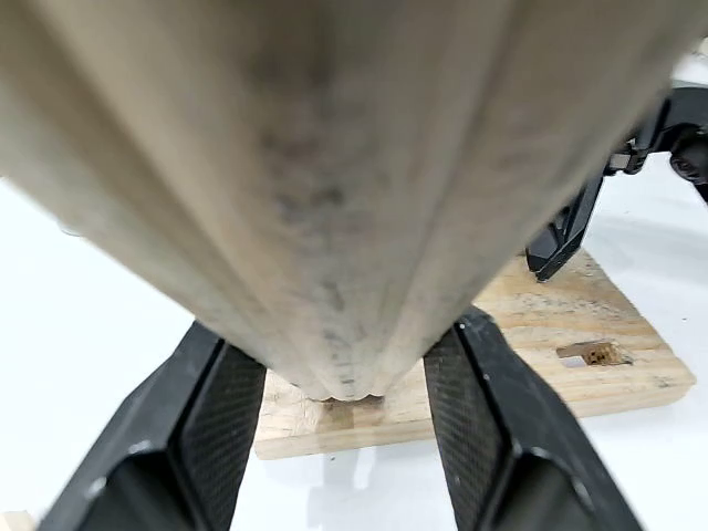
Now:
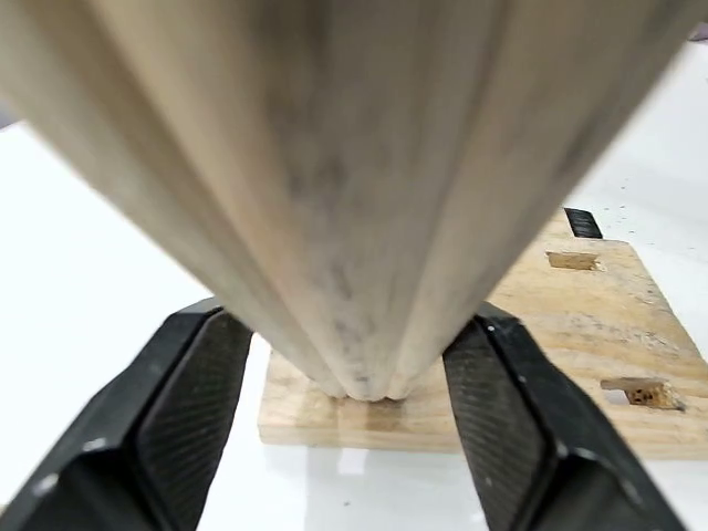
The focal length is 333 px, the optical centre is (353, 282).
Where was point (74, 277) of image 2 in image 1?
[44, 290]
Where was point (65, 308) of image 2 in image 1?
[39, 318]
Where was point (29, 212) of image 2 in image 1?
out of view
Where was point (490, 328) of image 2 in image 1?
on the gripper
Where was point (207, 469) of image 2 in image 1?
on the gripper
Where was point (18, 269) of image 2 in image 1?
out of view
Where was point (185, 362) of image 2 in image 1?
on the gripper
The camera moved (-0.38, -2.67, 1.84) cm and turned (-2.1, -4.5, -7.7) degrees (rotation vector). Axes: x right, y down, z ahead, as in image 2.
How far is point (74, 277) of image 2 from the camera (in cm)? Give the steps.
In image 1: (44, 290)
Lens distortion: small
Corrected for the turn = (44, 290) rotated by (2.1, 4.5, 7.7) degrees = (91, 241)
Parallax in y = 241 - 277 = -36 px
Pixels from centre = 241 - 282 = -41 px
Depth = (focal length * move down - pixels from centre * move ahead) / parallax = (333 * (-2.67) - (-41) * 1.84) / (-36) = (-889.11 - (-75.44)) / (-36) = -813.67 / (-36) = 22.6 cm
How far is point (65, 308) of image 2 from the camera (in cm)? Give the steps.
In image 1: (39, 318)
Lens distortion: small
Corrected for the turn = (39, 318) rotated by (2.1, 4.5, 7.7) degrees = (84, 266)
Parallax in y = 266 - 308 = -42 px
Pixels from centre = 266 - 282 = -16 px
Depth = (focal length * move down - pixels from centre * move ahead) / parallax = (333 * (-2.67) - (-16) * 1.84) / (-42) = (-889.11 - (-29.44)) / (-42) = -859.67 / (-42) = 20.5 cm
